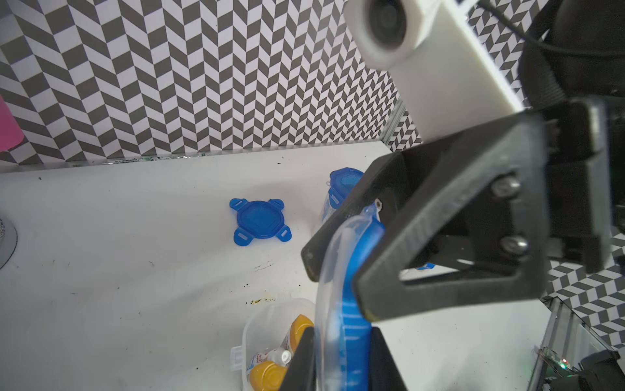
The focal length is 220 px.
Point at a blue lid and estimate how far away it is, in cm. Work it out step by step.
Pixel: (259, 215)
Opposite edges: (237, 222), (283, 217)
Size in pixels = √((283 − 237)² + (222 − 217)²) = 46 px
True size ≈ 8.7 cm
Depth = focal length × true size / size in pixels = 220 × 8.7 / 46 = 41.6 cm
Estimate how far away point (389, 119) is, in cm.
84.8
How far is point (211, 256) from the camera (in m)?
0.35
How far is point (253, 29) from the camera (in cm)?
42.3
